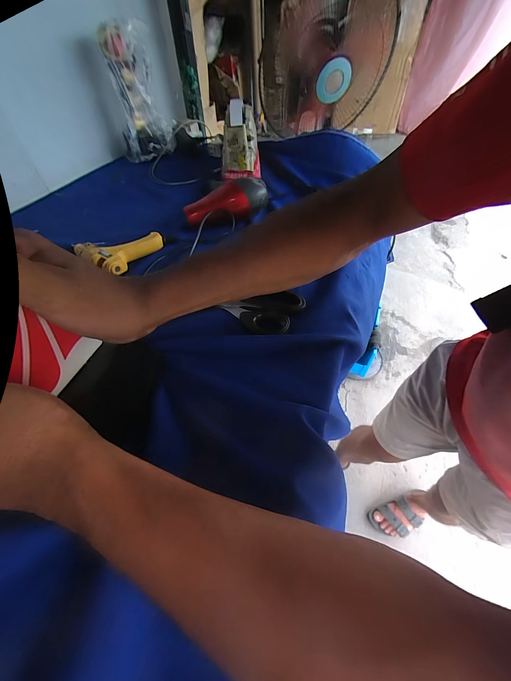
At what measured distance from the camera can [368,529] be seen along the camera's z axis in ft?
3.172

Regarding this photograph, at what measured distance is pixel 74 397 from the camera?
0.228 m

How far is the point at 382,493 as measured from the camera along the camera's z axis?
102.7cm

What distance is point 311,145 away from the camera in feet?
1.876

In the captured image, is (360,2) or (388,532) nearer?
(388,532)

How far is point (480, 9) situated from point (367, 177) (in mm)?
2252

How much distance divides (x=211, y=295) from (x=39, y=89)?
64.9 centimetres

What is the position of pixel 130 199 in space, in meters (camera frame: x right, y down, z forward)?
(-0.255, -0.287, 0.534)

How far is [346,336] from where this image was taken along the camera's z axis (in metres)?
0.320

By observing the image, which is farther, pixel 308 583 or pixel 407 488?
pixel 407 488

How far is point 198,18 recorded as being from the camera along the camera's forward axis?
105.8 cm

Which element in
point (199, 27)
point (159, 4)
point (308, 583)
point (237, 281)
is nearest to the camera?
point (308, 583)

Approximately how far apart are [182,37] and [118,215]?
495 millimetres

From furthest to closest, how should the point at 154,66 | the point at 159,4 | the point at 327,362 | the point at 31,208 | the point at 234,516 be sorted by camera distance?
the point at 159,4
the point at 154,66
the point at 31,208
the point at 327,362
the point at 234,516

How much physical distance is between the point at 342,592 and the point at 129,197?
657mm

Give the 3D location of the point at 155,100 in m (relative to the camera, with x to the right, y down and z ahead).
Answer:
(-0.239, -0.576, 0.629)

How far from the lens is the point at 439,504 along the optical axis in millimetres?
633

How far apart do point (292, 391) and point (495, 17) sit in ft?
8.174

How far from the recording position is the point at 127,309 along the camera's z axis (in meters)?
0.186

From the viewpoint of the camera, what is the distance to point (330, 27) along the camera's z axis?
0.704 m

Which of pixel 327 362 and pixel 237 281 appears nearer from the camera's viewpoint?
pixel 237 281

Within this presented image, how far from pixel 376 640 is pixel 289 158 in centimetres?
72.9

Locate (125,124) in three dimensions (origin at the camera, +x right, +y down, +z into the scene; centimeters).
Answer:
(-29.8, -49.6, 60.3)
